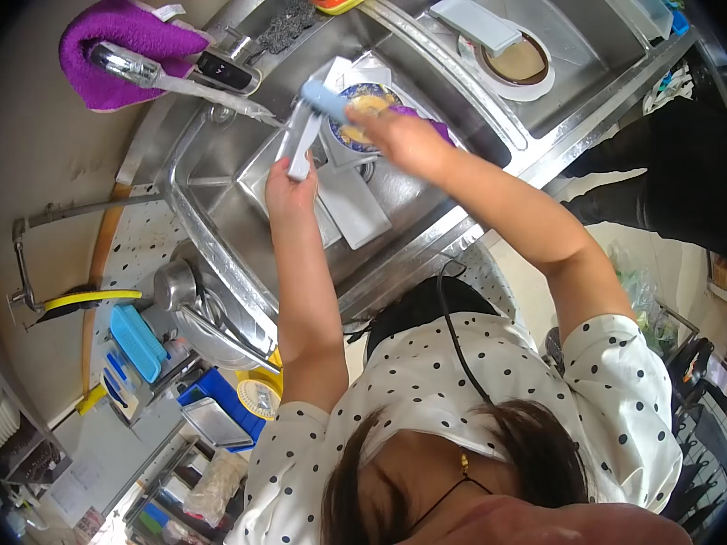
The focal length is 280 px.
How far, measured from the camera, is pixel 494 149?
19.35 inches

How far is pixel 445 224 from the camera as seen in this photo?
436 mm

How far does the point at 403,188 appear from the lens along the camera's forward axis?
24.52 inches

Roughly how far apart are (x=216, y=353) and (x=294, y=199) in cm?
71.0

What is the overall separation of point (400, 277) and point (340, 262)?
0.25 metres

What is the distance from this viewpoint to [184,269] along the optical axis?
2.213 ft

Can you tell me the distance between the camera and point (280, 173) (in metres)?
0.36

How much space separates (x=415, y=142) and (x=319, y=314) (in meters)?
0.25

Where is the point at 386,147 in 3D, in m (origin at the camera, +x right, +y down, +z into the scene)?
(0.030, -0.159, 0.331)

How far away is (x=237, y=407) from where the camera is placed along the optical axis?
124.7 centimetres

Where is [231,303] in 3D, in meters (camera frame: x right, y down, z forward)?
(-0.363, 0.083, 0.705)

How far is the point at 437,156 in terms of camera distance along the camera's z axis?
1.011ft

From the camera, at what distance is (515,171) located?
381 millimetres

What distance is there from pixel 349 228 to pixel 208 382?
1213 millimetres

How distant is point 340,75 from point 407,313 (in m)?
0.55

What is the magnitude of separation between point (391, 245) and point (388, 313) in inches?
8.84

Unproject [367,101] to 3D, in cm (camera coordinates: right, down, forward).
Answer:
(0.8, -35.5, 50.3)

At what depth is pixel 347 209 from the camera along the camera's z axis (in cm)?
62.9
